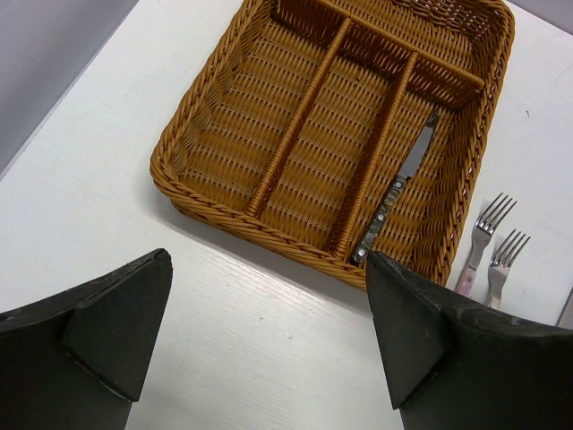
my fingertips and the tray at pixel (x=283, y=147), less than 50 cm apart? yes
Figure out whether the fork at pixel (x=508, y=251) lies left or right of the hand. right
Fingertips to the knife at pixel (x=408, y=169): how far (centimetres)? approximately 30.7 cm
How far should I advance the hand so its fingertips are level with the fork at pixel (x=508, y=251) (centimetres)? approximately 15.1 cm
